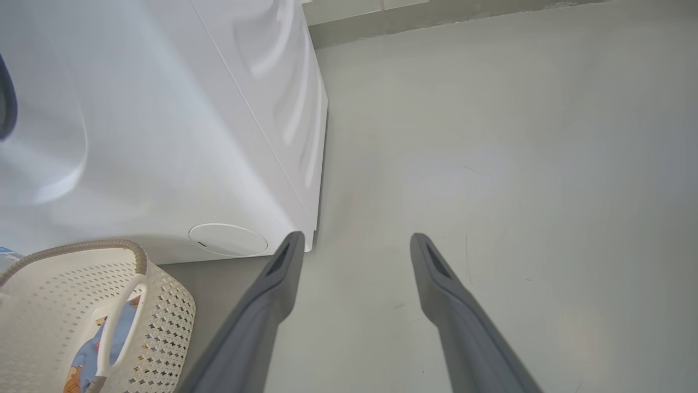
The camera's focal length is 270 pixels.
Find the depth of the basket at x=163, y=322. Measure in centimetres. Reply in plain English. Answer: The depth at the basket at x=163, y=322 is 33.5 centimeters.
So how far away from us is the spot at pixel x=533, y=345 in this picture in centimetres? Reply in plain English. Answer: Seen from the camera, the spot at pixel x=533, y=345 lies at a depth of 30.2 centimeters.
How far away does the spot at pixel x=510, y=83 sit from the point where this was shot in centimetres? Reply in plain English. Answer: In camera coordinates, the spot at pixel x=510, y=83 has a depth of 57.9 centimeters.
